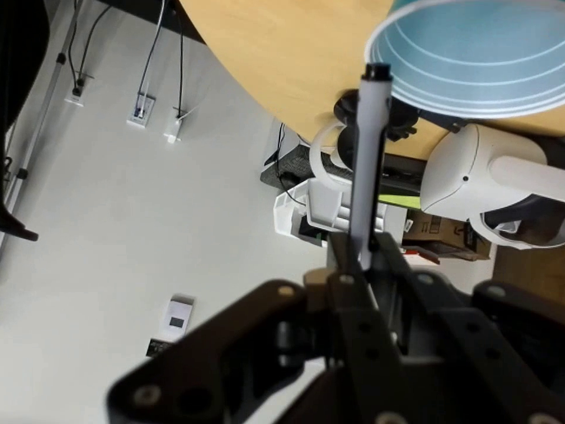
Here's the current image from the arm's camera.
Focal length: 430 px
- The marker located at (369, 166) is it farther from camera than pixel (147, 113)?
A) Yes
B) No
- B)
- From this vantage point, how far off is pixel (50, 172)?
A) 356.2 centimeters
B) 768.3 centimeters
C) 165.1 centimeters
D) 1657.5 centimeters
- C)
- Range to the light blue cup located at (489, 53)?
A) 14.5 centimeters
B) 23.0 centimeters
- B)
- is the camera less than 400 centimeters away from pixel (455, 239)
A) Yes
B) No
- A)
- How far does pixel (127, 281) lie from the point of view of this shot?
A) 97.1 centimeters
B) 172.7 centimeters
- B)
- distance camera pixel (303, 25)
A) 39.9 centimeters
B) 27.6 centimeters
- A)
